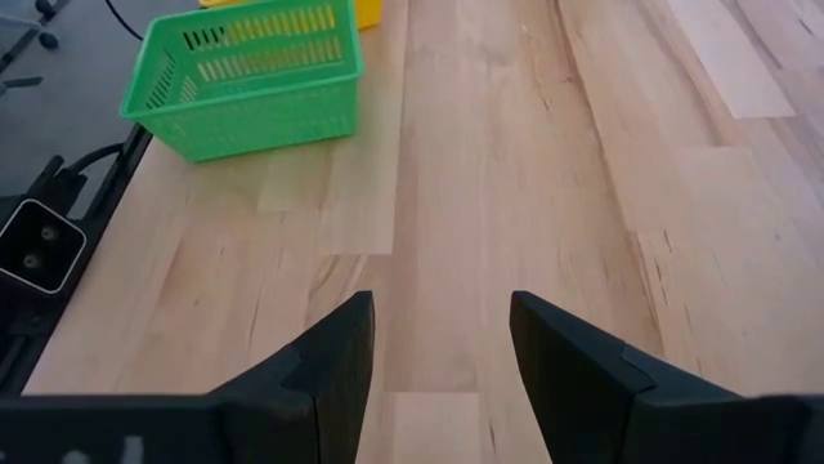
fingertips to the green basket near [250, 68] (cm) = 14 left, 6 up, 27 forward
